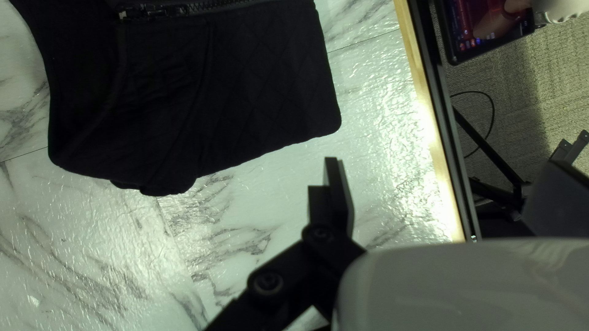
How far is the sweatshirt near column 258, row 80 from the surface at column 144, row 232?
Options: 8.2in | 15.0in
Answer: 8.2in
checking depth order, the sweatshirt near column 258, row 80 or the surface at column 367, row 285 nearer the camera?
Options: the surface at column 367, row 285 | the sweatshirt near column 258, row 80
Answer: the surface at column 367, row 285
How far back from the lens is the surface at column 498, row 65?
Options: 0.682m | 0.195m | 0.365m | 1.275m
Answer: 1.275m
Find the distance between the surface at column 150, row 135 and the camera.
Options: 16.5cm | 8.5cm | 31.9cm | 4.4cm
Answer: 31.9cm
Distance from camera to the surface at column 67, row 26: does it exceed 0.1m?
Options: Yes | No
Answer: Yes
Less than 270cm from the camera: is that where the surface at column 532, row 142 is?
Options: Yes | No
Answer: Yes
